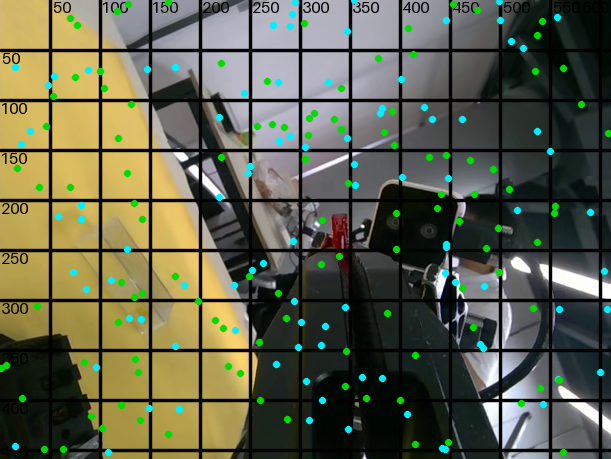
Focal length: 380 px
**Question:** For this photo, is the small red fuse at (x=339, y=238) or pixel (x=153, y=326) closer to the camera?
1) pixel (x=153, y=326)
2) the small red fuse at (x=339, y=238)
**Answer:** 2

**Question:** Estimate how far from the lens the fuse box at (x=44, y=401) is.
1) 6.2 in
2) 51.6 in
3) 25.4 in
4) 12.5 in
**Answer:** 1

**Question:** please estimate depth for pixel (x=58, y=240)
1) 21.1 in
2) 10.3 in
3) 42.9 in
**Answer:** 2

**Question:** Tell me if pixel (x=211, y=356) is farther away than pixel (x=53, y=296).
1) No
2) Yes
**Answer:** 2

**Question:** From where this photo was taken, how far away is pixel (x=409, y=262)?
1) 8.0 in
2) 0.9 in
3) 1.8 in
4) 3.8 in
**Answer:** 1

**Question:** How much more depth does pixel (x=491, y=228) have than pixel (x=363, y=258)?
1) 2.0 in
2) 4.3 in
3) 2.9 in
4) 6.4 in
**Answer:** 2

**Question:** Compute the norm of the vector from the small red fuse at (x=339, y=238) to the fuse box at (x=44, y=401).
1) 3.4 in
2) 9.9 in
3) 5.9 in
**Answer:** 3

